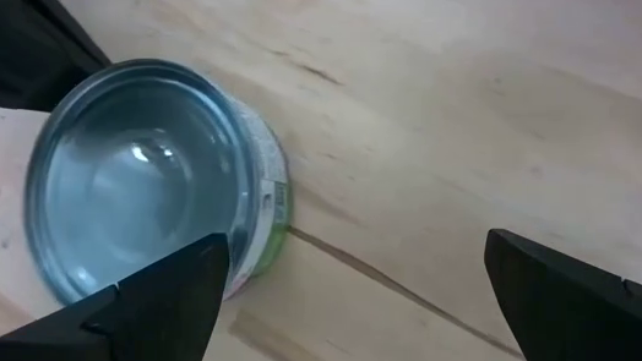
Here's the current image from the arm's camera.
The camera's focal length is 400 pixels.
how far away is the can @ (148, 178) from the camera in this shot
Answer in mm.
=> 137
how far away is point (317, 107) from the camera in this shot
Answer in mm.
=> 146
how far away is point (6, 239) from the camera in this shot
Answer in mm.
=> 180
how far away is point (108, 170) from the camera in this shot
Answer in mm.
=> 139
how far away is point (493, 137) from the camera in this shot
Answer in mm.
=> 129
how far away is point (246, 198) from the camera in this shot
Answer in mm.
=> 125
